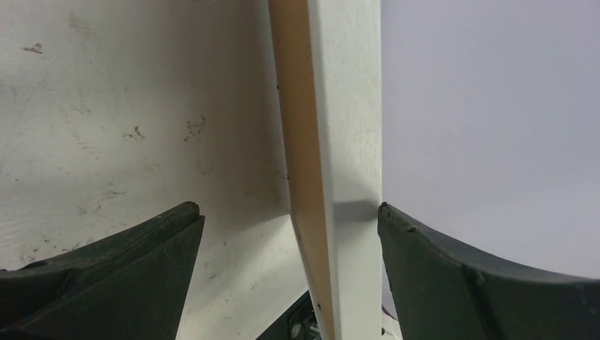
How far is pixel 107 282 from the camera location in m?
0.077

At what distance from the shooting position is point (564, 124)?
0.596m

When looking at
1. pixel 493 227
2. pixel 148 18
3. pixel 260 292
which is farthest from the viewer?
pixel 493 227

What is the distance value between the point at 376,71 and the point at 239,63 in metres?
0.290

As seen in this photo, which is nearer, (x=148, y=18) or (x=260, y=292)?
(x=148, y=18)

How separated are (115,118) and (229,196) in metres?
0.171

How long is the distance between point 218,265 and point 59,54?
0.941ft

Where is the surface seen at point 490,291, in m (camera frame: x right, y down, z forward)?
(0.038, 0.023, 0.060)

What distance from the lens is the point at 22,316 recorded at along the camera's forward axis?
0.183ft

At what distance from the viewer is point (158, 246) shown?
0.339 ft

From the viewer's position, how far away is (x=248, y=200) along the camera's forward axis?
1.438ft

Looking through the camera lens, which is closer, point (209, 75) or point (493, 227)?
point (209, 75)

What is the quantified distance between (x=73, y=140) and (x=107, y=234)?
9.0cm

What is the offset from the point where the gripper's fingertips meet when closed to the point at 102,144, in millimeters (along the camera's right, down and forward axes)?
(-166, -42, 115)

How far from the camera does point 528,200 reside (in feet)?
2.138

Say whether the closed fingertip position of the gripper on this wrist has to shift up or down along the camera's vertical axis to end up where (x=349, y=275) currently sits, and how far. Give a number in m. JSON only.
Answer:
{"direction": "down", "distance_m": 0.038}

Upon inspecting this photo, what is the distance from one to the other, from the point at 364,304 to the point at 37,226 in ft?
0.822

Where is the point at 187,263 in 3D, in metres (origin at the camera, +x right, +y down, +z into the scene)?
(-0.047, 0.039, 0.131)

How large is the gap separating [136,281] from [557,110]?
2.538ft

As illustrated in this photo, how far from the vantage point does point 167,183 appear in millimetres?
324

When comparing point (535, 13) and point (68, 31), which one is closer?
point (68, 31)

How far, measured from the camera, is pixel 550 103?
0.603m

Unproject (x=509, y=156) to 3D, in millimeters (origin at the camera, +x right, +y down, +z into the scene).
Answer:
(457, -37, 658)

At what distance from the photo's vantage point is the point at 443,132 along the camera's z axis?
0.720 metres

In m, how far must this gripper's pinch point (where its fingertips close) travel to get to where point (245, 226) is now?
0.305

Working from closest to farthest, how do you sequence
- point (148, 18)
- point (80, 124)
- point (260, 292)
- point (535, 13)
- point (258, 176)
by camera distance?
1. point (80, 124)
2. point (148, 18)
3. point (258, 176)
4. point (260, 292)
5. point (535, 13)

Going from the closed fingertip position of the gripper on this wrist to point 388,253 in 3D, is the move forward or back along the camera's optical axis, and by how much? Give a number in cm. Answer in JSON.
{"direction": "back", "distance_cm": 2.0}
